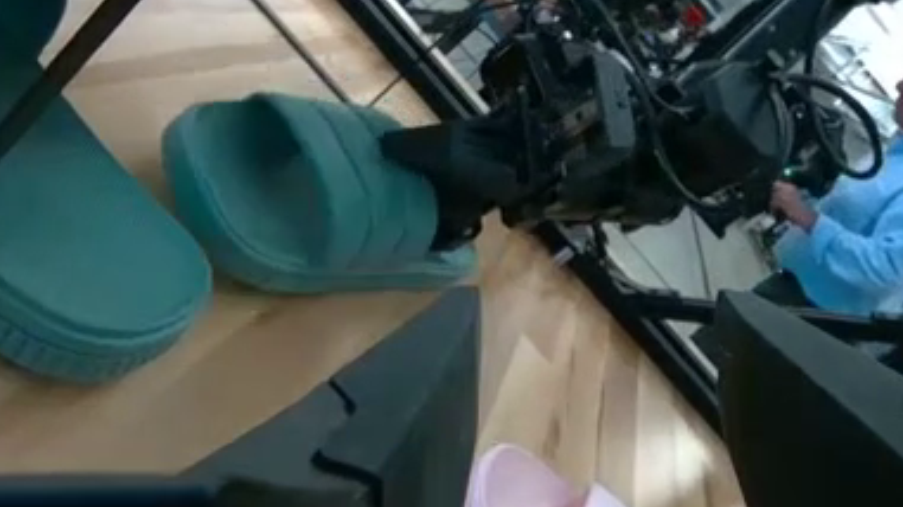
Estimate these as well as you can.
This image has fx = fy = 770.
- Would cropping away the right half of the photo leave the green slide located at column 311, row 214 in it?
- yes
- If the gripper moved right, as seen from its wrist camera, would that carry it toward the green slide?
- no
